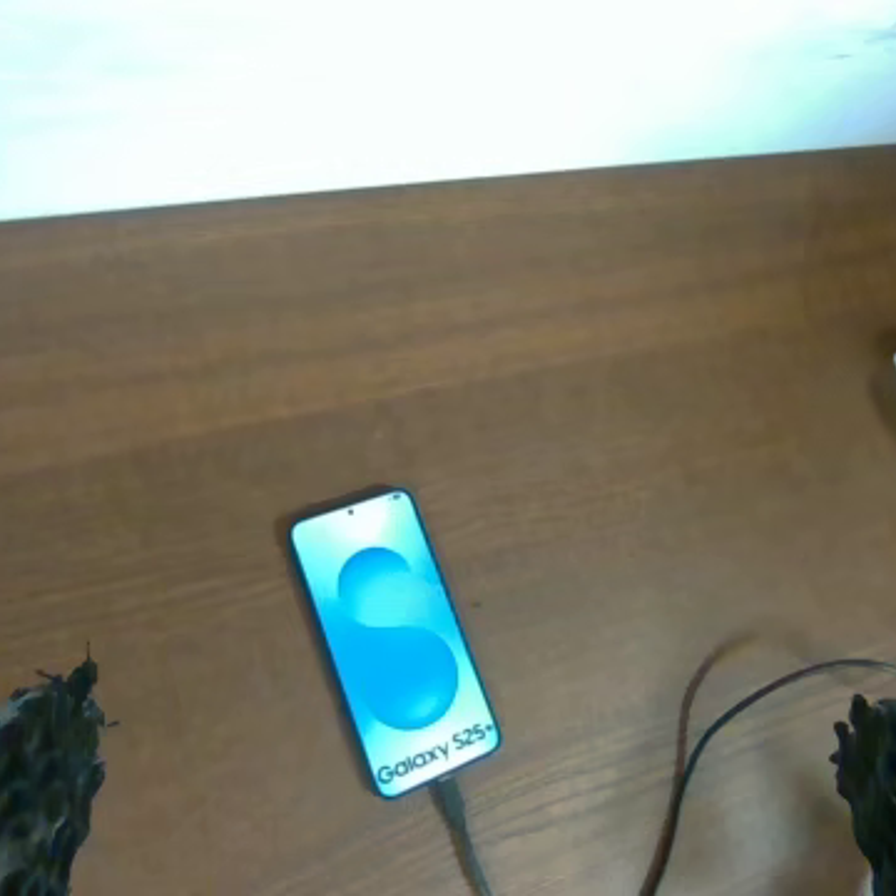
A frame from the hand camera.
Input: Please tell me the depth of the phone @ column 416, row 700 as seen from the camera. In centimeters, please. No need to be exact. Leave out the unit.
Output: 44
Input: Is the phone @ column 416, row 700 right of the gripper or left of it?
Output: left
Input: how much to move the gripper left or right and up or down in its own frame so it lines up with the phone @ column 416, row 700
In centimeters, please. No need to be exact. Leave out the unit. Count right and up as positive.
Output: [-4, -25]
